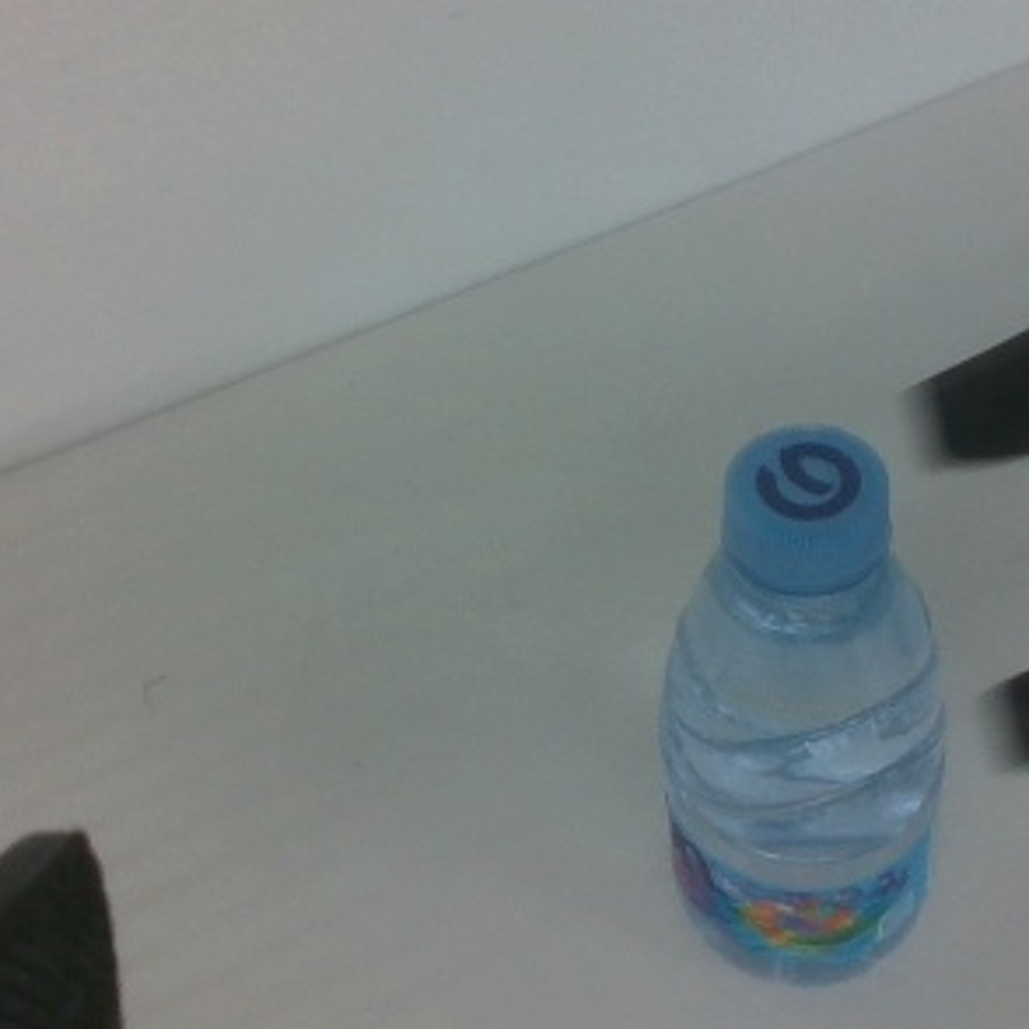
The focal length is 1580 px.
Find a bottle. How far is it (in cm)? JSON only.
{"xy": [803, 715], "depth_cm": 33.1}
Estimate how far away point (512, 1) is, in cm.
54.1
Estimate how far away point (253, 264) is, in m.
0.57
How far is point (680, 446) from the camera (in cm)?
54.6
